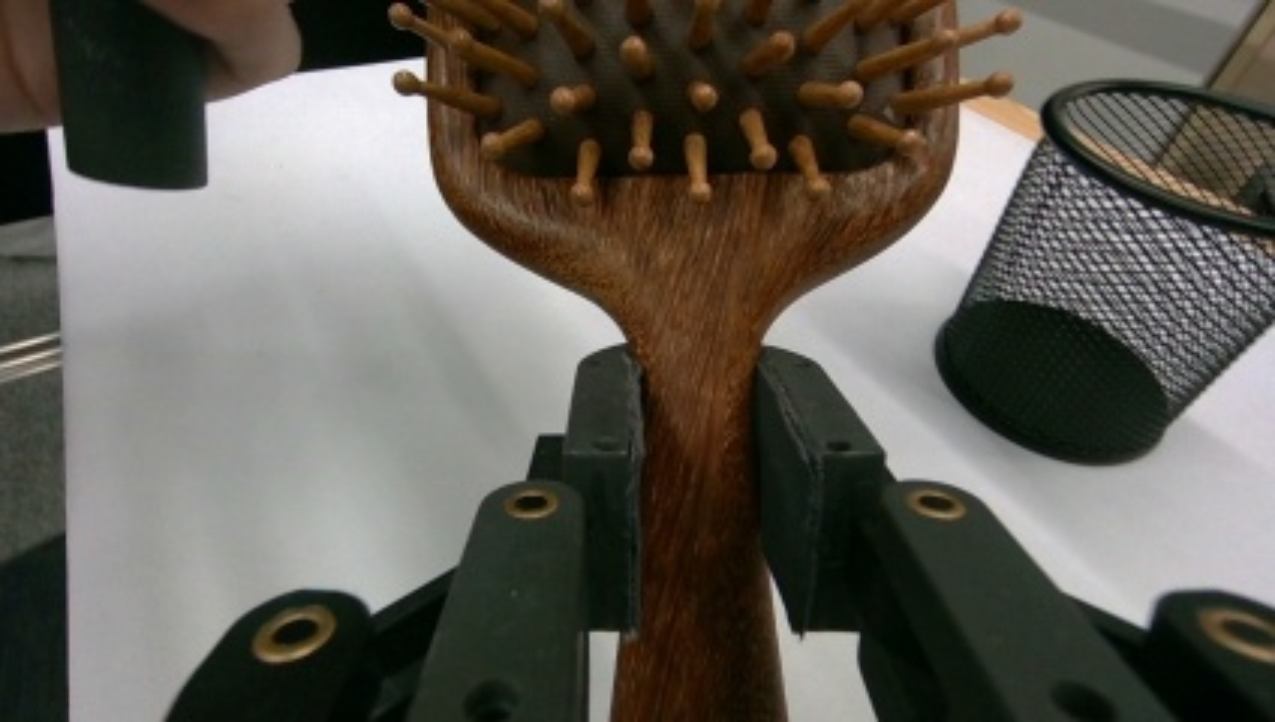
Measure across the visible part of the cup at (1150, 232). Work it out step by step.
Physical size ≈ 12.7 cm
Endpoints: (1046, 456), (1214, 96)
Size in the image = √((1214 − 1046)² + (456 − 96)²) = 397 px
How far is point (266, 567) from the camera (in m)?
0.178
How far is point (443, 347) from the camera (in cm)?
24.3
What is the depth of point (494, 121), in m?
0.086
